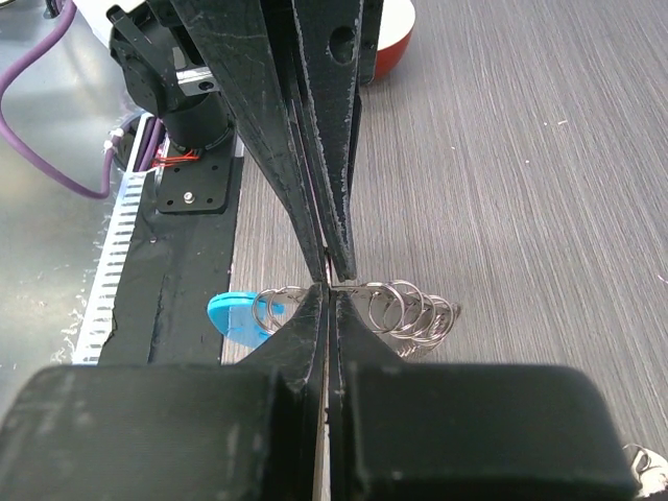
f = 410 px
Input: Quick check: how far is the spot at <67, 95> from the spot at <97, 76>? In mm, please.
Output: Around 43mm, point to point.
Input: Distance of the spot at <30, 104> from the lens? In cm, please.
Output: That's 49.1cm.
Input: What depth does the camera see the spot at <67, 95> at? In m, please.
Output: 0.494m, roughly.
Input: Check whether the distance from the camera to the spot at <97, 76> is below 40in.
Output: yes
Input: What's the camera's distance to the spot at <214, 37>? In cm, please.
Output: 10.0cm, roughly.
